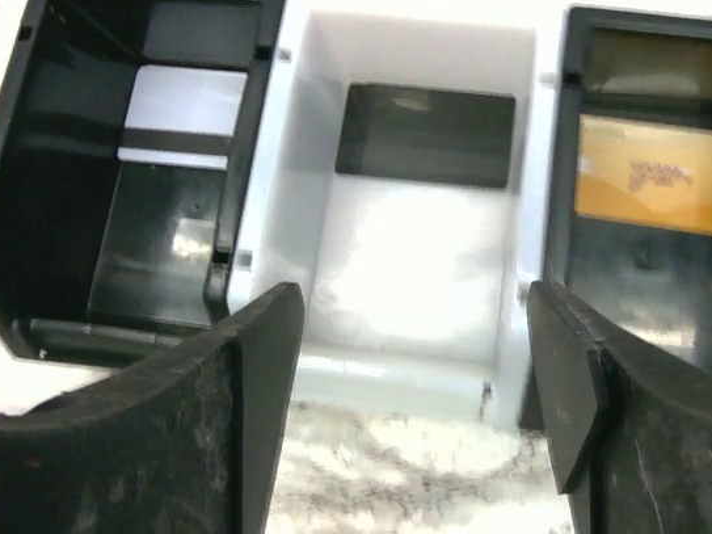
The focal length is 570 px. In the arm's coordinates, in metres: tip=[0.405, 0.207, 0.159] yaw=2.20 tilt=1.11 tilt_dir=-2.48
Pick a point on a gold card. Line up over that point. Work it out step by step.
Gold card: at (656, 167)
Going straight down, the gripper lands at: (445, 325)
Offset right in the image: about 0.111 m
Offset up in the image: about 0.079 m
Image right, in the arm's axes = (cos(yaw), sin(yaw)) = (cos(2.20), sin(2.20)) = (-0.589, 0.808)
Image up, in the arm's axes = (-sin(yaw), cos(yaw)) = (-0.808, -0.589)
Move = offset right * image right + offset up * image up = 0.111 * (-0.589, 0.808) + 0.079 * (-0.808, -0.589) = (-0.129, 0.043) m
Target = tip + move = (0.405, 0.207) + (-0.129, 0.043) = (0.276, 0.250) m
Length of the move = sqrt((-0.129)^2 + 0.043^2) = 0.136 m
Lined up already (within 0.02 m)? 0.136 >= 0.02, so no
